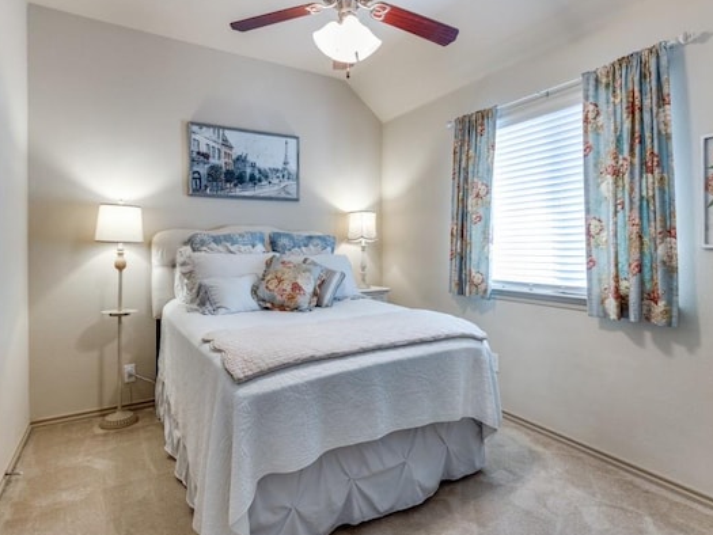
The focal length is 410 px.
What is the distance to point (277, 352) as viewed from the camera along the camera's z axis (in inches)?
66.0

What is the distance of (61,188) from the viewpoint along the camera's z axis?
114 inches

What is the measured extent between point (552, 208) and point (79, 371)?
3522 mm

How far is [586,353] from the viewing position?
255 cm

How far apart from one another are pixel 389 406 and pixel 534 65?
2435 mm

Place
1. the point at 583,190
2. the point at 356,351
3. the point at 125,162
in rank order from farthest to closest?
the point at 125,162
the point at 583,190
the point at 356,351

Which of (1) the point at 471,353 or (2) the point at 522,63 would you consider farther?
(2) the point at 522,63

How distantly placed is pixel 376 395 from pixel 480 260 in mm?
1705

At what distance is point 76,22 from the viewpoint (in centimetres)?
290

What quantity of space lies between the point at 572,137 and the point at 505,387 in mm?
1786

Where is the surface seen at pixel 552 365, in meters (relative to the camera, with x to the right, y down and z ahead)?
(1.28, 0.64, 2.75)

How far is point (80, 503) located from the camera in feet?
6.62

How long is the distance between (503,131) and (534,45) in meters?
0.58

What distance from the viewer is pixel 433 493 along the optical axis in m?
2.08

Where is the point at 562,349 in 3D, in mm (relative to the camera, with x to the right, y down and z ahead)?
(1319, 520, 2685)

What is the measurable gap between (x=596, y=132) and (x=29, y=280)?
12.3 feet

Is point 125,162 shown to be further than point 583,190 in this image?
Yes

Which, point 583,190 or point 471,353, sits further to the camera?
point 583,190

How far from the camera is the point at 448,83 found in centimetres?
336

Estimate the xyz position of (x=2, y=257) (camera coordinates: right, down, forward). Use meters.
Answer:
(-1.84, -0.06, 2.11)

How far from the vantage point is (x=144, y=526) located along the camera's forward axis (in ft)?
6.08

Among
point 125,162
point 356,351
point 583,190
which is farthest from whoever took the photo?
point 125,162

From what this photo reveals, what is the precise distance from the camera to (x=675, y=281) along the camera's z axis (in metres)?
2.07
